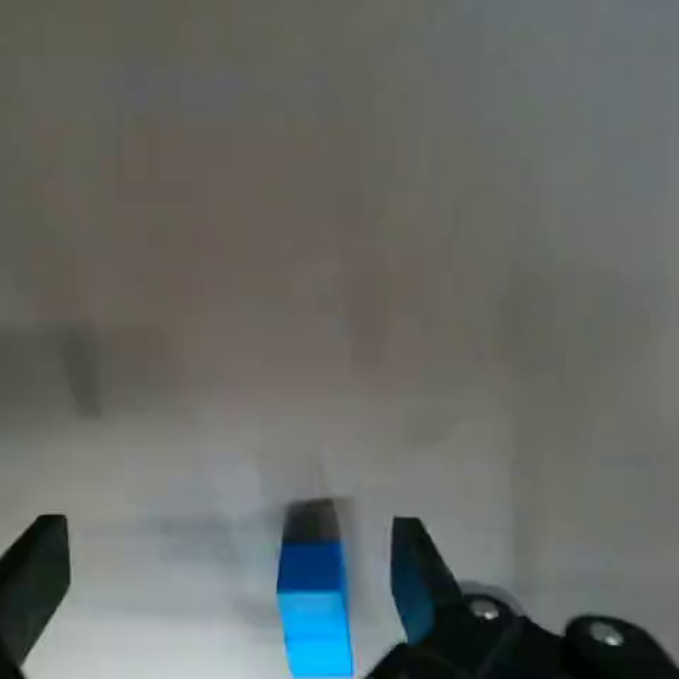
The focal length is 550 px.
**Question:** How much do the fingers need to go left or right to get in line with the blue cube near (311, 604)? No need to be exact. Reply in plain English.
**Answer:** 0.02 meters right.

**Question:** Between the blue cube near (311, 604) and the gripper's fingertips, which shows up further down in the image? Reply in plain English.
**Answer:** In the image, the blue cube near (311, 604) appears further down.

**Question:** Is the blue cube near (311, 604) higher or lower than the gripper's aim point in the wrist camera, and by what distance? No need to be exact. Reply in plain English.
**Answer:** Nudge it 0.02 meters down.

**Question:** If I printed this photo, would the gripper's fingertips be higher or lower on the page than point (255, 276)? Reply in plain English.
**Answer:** In the photo, the gripper's fingertips appear lower than point (255, 276).

